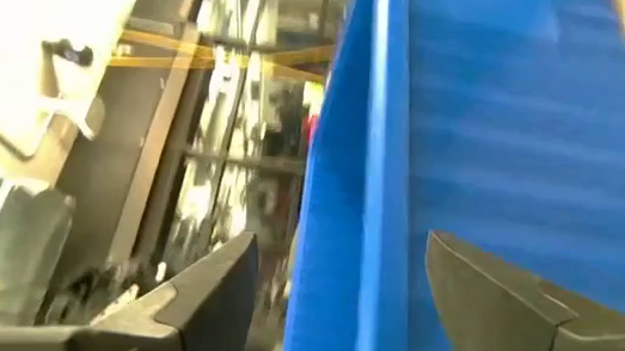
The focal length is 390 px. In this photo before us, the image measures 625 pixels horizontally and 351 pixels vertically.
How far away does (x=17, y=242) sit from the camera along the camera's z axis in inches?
102.77

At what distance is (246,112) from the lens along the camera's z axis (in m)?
4.341

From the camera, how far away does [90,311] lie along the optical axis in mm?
469

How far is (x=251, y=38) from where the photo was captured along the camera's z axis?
4.754 metres

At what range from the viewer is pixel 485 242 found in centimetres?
18.6

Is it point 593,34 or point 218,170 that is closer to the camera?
point 593,34

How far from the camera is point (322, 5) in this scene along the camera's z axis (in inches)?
205.87

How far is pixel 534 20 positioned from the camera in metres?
0.274

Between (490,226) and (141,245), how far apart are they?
3.793 m

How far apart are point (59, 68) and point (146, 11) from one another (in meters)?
1.536

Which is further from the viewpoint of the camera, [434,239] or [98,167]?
[98,167]

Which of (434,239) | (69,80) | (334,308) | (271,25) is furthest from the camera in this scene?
(271,25)

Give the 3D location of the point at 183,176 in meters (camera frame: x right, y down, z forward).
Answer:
(-1.307, 0.007, 3.911)

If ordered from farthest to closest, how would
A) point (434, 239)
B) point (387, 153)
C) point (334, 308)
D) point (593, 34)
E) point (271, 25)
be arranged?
point (271, 25), point (334, 308), point (593, 34), point (387, 153), point (434, 239)

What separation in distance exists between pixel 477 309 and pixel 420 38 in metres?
0.200

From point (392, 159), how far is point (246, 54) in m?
4.766

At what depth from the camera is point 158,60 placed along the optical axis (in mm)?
4261

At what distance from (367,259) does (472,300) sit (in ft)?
0.293

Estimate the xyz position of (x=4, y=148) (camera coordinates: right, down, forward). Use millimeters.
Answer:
(-2359, -205, 2911)

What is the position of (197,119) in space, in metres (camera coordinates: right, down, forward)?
(-1.242, -0.601, 4.190)

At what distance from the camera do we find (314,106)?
284.3 centimetres

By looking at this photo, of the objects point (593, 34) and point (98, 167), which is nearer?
point (593, 34)

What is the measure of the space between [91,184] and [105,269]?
3511 millimetres
